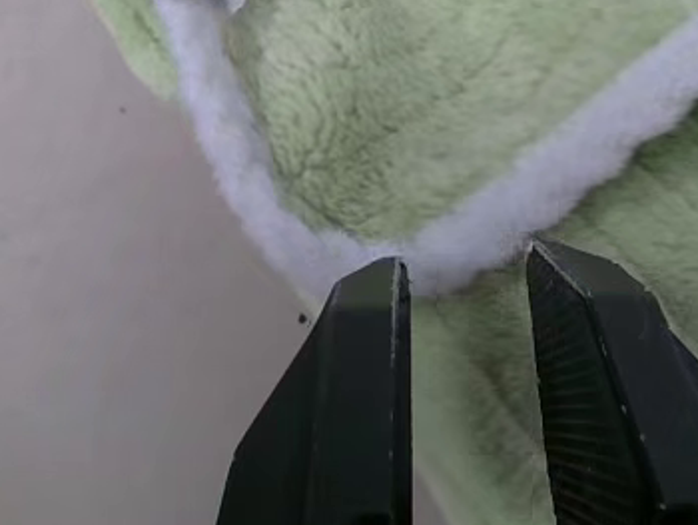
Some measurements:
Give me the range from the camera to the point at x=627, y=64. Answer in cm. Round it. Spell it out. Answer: eleven centimetres
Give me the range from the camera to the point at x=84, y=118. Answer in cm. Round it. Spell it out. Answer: sixteen centimetres
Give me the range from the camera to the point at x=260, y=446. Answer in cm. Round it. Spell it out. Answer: seven centimetres
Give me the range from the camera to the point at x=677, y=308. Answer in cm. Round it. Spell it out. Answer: ten centimetres
